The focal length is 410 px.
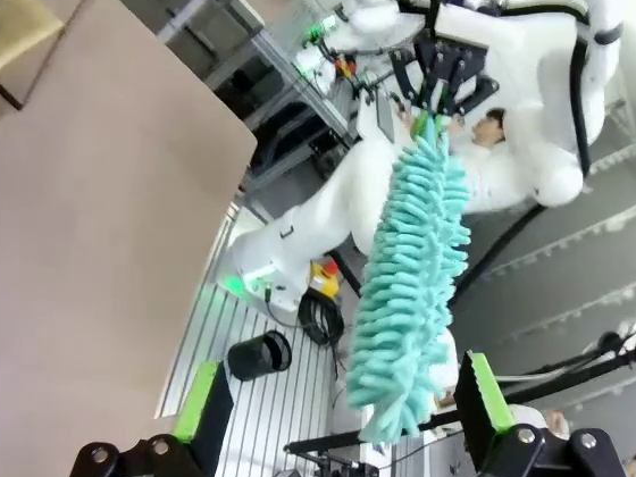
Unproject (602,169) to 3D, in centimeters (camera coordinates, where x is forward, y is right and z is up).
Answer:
(265.5, 222.1, 57.9)

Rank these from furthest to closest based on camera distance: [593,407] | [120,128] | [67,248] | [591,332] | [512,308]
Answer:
[512,308], [591,332], [593,407], [120,128], [67,248]

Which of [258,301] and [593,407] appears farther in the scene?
[593,407]

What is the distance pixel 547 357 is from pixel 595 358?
4.468ft

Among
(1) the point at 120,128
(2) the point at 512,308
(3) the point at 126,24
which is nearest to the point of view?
(1) the point at 120,128

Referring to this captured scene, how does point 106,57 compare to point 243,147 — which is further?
point 243,147

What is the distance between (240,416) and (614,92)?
3.542 m

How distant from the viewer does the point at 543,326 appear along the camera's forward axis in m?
2.352

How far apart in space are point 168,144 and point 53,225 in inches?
12.36

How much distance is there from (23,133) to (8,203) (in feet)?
0.396

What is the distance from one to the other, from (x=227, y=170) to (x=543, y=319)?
92.78 inches

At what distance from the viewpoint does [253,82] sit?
2143 mm

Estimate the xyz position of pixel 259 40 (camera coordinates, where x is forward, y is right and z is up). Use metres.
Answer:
(1.496, -0.237, 0.789)

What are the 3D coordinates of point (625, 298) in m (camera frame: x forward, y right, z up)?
(2.105, 1.980, -0.355)

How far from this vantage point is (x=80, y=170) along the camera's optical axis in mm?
530

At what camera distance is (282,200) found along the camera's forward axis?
223.4 centimetres

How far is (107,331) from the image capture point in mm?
465

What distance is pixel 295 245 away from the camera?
0.808 meters

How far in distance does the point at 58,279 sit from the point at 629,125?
374.6cm

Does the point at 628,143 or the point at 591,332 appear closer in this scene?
the point at 591,332

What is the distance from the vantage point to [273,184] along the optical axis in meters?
2.216

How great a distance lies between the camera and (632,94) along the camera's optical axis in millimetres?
2278

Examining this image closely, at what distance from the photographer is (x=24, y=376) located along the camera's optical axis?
346mm
